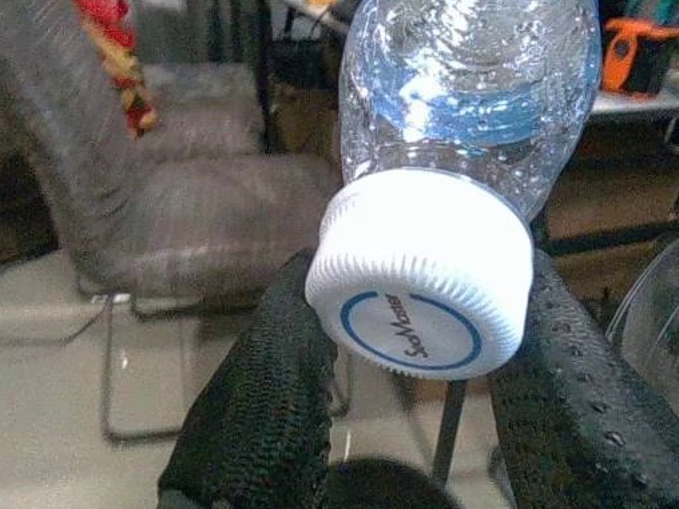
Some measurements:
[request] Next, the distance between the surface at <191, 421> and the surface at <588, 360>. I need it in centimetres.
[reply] About 4.8 centimetres.
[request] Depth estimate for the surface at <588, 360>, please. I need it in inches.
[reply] About 2.5 inches.
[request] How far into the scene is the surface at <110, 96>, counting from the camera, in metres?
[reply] About 1.025 metres.
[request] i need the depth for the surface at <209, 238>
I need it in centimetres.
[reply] About 90.2 centimetres.
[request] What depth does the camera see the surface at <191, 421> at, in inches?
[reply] About 2.6 inches.
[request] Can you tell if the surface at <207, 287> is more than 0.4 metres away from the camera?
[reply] Yes.
